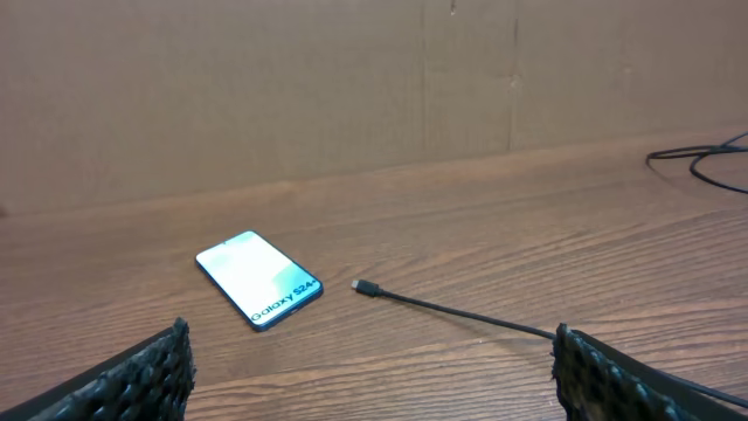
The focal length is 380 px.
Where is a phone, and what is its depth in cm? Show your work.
Pixel: (269, 287)
Endpoints: (230, 300), (283, 254)
Span in the image = √((283 - 230)² + (300 - 254)²) = 70 px
Real span ≈ 7.3 cm
Distance from the camera = focal length × real span / span in the image = 380 × 7.3 / 70 = 39.6 cm
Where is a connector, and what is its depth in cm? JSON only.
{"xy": [365, 287], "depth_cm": 36.9}
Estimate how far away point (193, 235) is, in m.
0.49
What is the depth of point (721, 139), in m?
0.61
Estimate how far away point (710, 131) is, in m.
0.65
